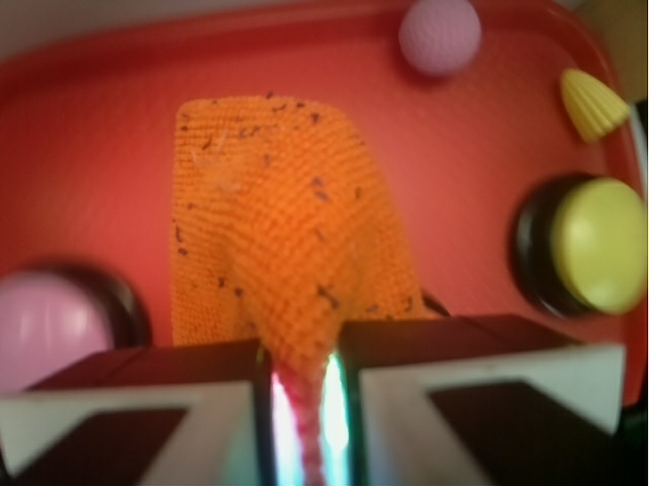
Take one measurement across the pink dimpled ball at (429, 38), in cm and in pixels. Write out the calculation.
Actual size ~ 4.0 cm
Edges: (399, 38), (481, 38)
Size in the image = 481 - 399 = 82 px
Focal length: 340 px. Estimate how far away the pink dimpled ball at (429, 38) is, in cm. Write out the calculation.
Distance = focal length * actual size / size in the image = 340 * 4.0 / 82 = 16.6 cm
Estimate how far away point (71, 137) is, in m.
0.170
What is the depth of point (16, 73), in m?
0.160
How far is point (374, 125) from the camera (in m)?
0.184
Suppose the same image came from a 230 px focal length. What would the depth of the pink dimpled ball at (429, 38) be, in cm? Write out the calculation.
Distance = focal length * actual size / size in the image = 230 * 4.0 / 82 = 11.2 cm
